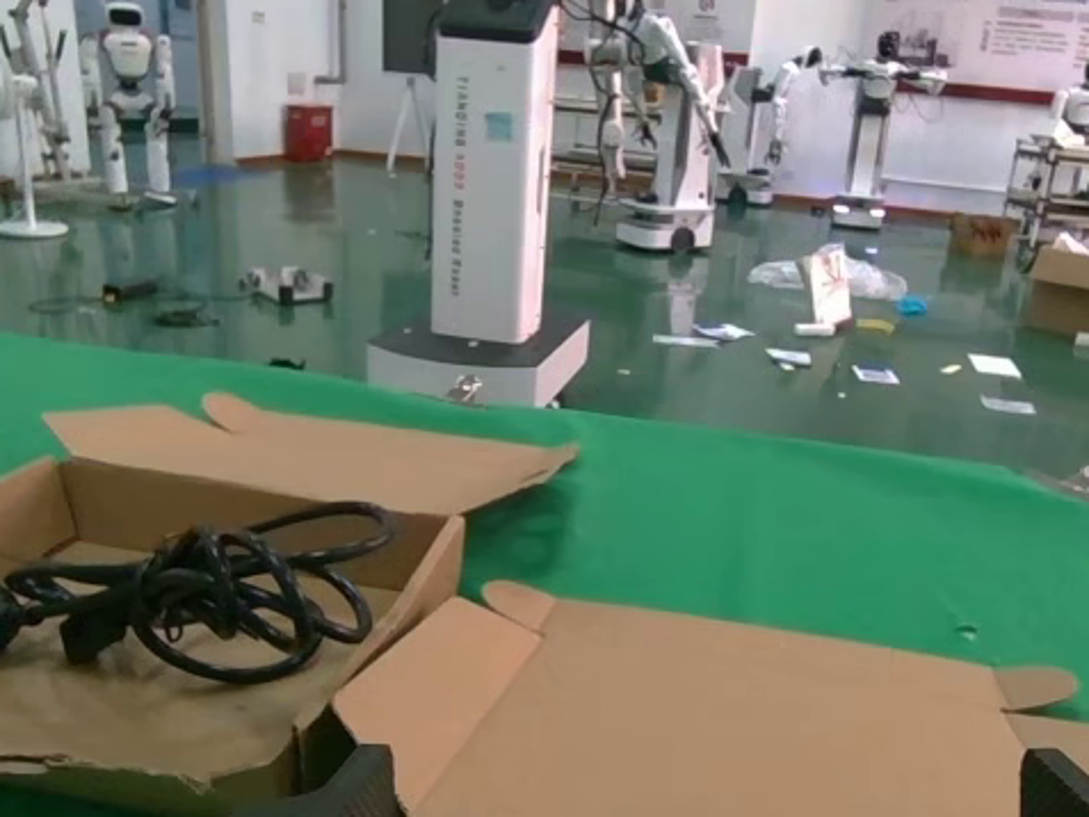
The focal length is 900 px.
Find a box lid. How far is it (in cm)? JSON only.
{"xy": [402, 471], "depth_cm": 60.4}
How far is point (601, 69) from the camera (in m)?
2.74
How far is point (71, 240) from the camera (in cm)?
463.0
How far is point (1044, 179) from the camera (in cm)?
573.4
